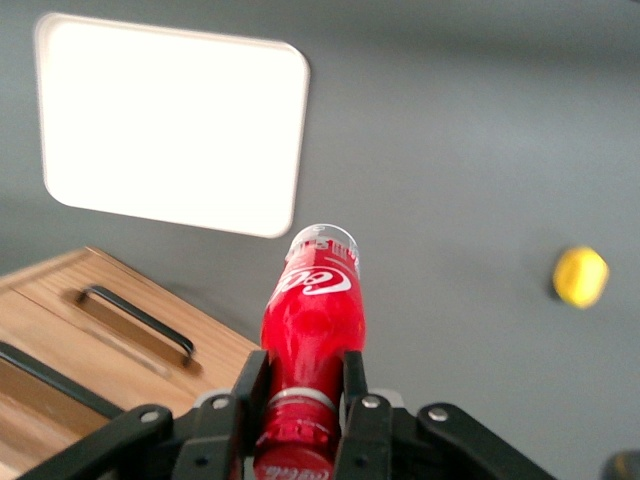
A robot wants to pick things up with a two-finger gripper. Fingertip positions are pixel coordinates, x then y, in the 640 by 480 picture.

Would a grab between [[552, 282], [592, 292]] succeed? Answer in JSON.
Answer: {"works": true}

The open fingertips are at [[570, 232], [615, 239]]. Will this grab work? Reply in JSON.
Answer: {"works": false, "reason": "misses"}

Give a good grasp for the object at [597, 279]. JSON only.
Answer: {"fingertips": [[568, 304], [595, 248]]}

